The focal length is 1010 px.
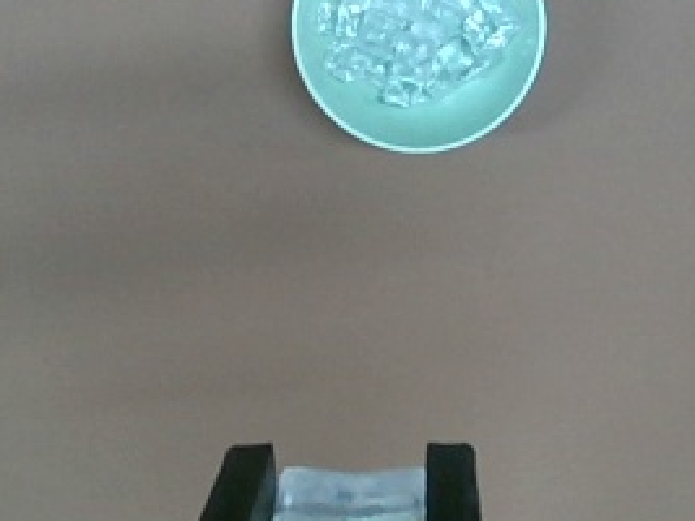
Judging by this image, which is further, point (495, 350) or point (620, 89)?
point (495, 350)

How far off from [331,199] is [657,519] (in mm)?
299

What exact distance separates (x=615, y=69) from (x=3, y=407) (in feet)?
1.443

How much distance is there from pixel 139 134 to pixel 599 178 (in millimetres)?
275

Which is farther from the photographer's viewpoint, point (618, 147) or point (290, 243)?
point (290, 243)

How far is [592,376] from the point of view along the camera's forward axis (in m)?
0.634

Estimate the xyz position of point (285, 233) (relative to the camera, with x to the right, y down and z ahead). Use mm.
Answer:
(-37, -18, 619)

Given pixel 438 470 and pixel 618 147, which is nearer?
pixel 438 470

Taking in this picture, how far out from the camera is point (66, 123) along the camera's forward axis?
60.7 cm

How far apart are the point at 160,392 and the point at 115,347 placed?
0.131ft

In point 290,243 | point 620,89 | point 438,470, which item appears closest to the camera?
point 438,470

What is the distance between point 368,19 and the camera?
0.543 m

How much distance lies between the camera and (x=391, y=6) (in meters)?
0.539

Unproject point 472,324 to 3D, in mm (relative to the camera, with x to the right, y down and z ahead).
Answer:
(78, 38, 629)

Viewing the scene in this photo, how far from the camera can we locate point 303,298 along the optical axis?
24.90 inches

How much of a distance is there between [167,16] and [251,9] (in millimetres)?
49

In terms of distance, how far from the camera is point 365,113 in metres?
0.557

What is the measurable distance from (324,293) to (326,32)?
16.7cm

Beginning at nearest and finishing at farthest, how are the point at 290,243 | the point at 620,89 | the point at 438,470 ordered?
the point at 438,470, the point at 620,89, the point at 290,243

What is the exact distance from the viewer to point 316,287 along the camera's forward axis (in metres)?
0.630

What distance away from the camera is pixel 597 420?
0.645 metres

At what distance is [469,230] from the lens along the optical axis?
1.994 ft

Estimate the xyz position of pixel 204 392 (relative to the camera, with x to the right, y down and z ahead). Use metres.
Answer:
(-0.090, 0.081, 0.661)
